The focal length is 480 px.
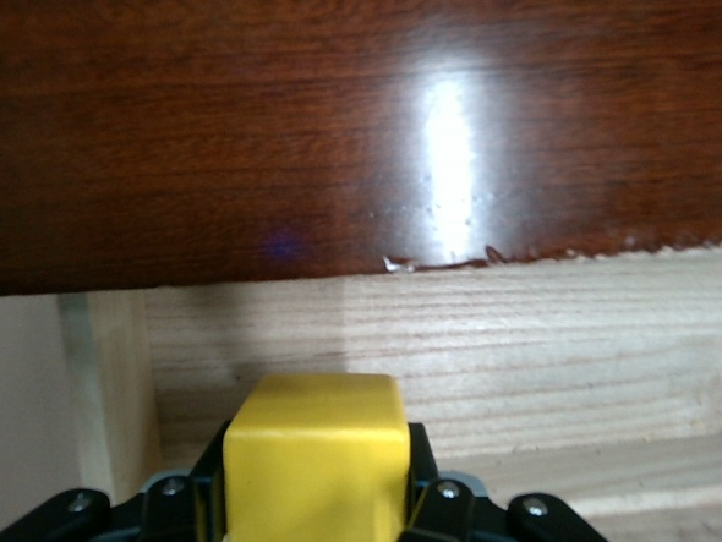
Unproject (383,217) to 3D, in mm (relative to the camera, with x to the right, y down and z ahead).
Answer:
(6, -13, 118)

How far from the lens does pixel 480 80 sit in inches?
4.60

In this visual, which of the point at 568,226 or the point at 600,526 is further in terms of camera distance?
the point at 600,526

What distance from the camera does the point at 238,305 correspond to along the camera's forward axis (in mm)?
202

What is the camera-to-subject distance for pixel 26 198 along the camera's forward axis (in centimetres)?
10.7

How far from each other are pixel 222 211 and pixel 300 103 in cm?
3.2

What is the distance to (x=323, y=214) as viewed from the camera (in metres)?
0.12

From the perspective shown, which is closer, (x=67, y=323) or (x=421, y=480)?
(x=421, y=480)

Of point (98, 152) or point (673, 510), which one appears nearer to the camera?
point (98, 152)

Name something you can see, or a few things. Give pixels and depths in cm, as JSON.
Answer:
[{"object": "yellow block", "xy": [320, 464], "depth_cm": 12.1}]

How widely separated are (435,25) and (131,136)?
76mm

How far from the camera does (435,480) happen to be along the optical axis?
0.384 ft

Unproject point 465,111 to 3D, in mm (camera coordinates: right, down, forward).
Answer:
(26, -39, 117)

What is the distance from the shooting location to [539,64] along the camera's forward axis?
0.12 meters

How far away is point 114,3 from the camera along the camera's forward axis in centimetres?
10.5

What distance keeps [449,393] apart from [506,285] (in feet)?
0.18

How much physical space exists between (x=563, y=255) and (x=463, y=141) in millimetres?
40

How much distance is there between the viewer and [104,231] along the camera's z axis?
0.11 m
